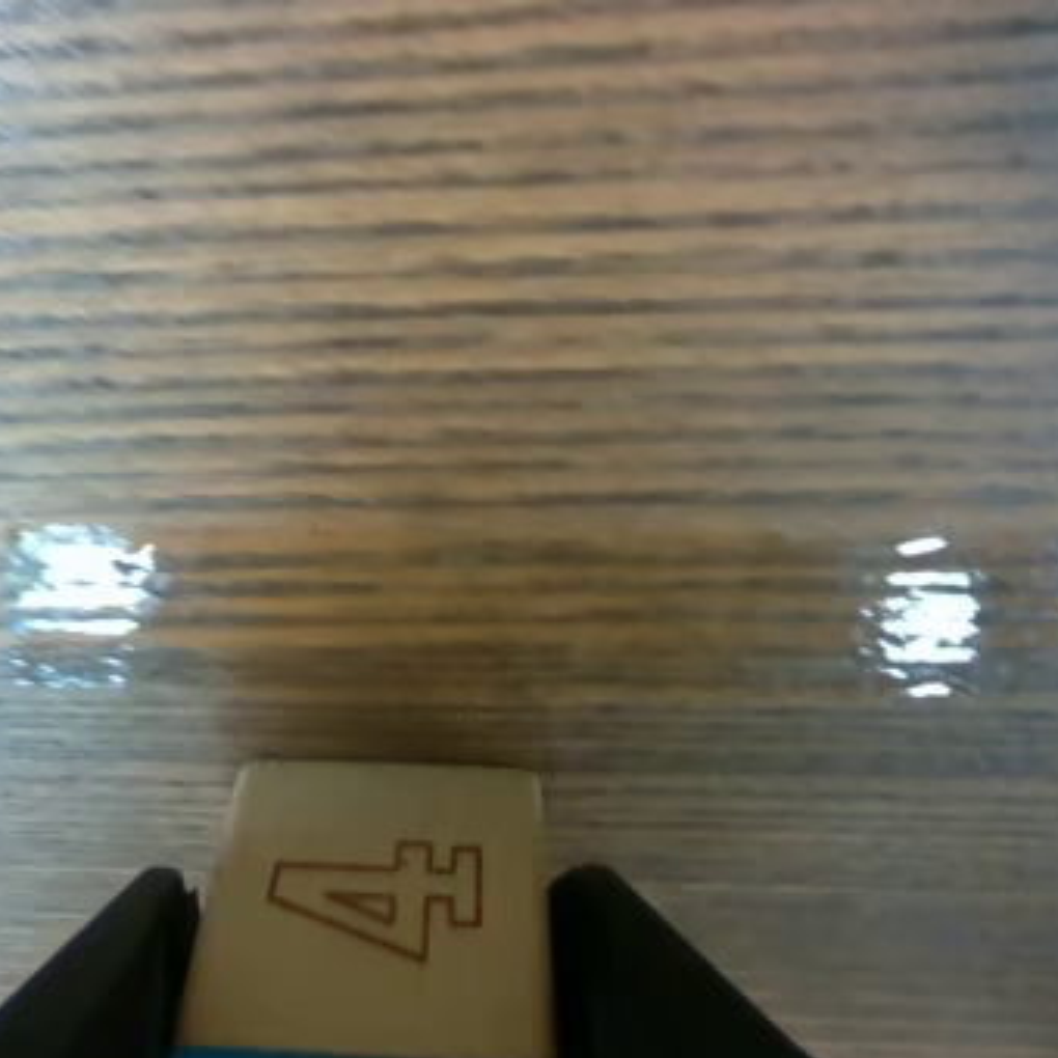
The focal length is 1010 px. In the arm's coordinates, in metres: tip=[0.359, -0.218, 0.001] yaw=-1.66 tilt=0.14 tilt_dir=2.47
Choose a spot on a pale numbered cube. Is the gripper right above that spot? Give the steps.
Pale numbered cube: at (378, 916)
Spot straight below the gripper: (387, 826)
Offset right in the picture ≈ 0.000 m
Offset up in the picture ≈ 0.010 m (measured in the arm's xy plane; from this camera angle, the point appears below the landing spot)
Picture right, in the arm's axes = (cos(yaw), sin(yaw)) = (cos(-1.66), sin(-1.66)) = (-0.089, -0.996)
Picture up, in the arm's axes = (-sin(yaw), cos(yaw)) = (0.996, -0.089)
Move = offset right * picture right + offset up * picture up = 0.000 * (-0.089, -0.996) + 0.010 * (0.996, -0.089) = (0.010, -0.001) m
Goal = tip + move = (0.359, -0.218) + (0.010, -0.001) = (0.369, -0.219) m
Distance to move = sqrt(0.010^2 + (-0.001)^2) = 0.010 m
Lined up (within 0.02 m)? 0.010 < 0.02, so yes
